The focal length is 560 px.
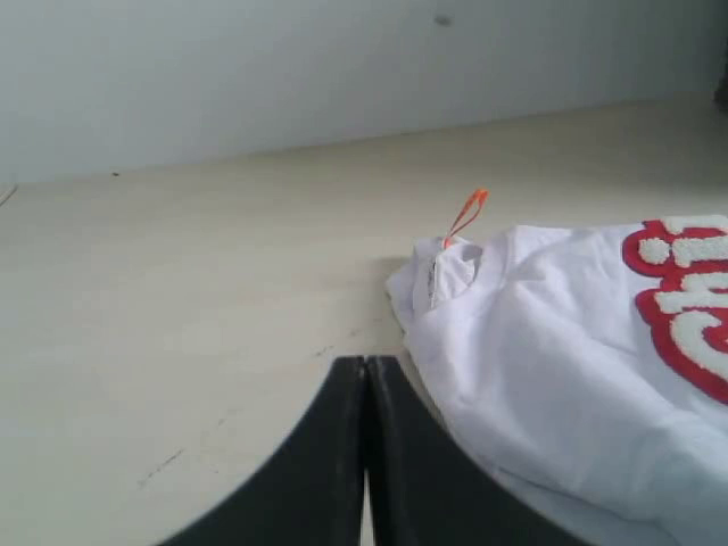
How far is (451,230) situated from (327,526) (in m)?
0.437

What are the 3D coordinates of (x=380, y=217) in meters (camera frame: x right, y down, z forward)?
(0.017, -0.028, 0.522)

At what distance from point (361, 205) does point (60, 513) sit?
13.58 inches

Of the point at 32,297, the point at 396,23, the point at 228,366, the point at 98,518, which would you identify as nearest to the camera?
the point at 98,518

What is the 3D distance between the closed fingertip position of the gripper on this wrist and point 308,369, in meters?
0.258

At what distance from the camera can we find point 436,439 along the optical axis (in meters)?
0.083

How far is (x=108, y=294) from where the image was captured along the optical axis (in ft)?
1.534

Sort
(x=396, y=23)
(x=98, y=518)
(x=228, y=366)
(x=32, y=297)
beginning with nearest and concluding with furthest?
1. (x=98, y=518)
2. (x=228, y=366)
3. (x=32, y=297)
4. (x=396, y=23)

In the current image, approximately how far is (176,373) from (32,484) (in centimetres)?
9.9

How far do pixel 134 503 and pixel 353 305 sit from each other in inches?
7.43

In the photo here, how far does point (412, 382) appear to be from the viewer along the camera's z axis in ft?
1.148

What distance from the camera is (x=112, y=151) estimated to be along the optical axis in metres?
0.657

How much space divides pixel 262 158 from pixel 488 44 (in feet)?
0.946

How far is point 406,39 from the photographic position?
0.615 meters

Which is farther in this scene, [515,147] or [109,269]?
[515,147]

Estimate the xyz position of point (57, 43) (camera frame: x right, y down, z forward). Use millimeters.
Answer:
(-314, -210, 583)

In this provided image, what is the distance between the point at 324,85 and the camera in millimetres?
635

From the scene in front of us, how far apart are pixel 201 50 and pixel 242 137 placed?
4.11 inches

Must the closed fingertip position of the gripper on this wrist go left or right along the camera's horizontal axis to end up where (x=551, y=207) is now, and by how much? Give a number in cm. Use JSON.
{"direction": "right", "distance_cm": 16.8}

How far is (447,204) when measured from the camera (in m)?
0.528

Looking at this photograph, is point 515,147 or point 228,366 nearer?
point 228,366

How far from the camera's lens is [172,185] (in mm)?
628

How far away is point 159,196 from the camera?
0.609m

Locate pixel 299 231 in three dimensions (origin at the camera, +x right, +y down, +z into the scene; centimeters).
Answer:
(-5.7, -1.5, 51.7)

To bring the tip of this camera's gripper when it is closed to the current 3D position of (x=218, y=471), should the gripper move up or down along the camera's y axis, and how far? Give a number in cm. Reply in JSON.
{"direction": "down", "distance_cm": 9.2}

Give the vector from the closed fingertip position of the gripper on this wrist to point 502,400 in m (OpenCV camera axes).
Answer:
(0.075, 0.052, 0.187)
